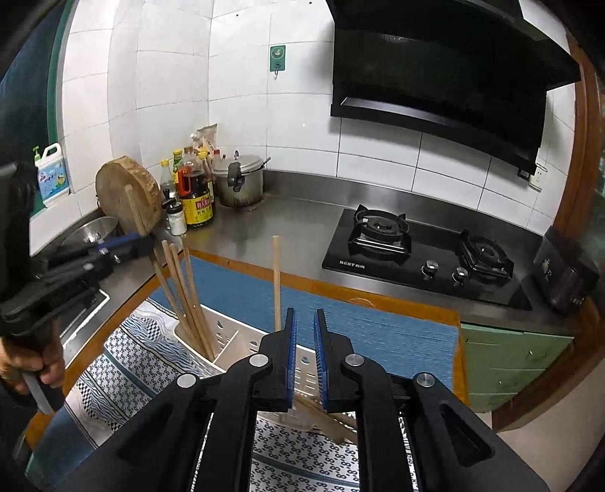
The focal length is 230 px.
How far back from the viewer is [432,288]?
566 millimetres

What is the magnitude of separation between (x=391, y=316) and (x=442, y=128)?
0.703 m

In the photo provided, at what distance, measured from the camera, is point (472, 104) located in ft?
1.709

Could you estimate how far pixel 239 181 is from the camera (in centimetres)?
77.5

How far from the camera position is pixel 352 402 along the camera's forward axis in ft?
0.204

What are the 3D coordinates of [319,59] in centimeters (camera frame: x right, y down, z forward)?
(7.1, -78.1, 67.0)

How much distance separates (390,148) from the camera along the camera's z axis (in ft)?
2.636

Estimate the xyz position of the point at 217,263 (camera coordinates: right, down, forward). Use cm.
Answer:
(-23.0, 1.5, 61.4)

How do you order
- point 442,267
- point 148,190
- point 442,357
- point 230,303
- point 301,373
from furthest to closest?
1. point 442,267
2. point 148,190
3. point 230,303
4. point 442,357
5. point 301,373

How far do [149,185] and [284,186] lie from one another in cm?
58.8

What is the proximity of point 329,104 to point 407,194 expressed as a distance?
1.581ft

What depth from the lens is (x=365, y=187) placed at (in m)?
0.905

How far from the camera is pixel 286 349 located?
0.086m

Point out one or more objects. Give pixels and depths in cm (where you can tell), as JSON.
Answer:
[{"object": "round chopping block", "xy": [129, 197]}, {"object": "patterned cloth", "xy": [125, 363], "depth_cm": 31.6}, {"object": "black gas hob", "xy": [424, 254], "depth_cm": 70.4}, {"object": "holder", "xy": [227, 341]}, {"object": "pot", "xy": [238, 182], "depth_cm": 76.5}, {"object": "blue mat", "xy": [378, 329], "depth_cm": 41.2}]

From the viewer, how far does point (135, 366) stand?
31.4 centimetres

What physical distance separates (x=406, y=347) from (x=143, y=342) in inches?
20.08

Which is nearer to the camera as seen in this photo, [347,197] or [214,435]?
[214,435]

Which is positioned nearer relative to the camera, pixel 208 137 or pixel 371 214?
pixel 371 214
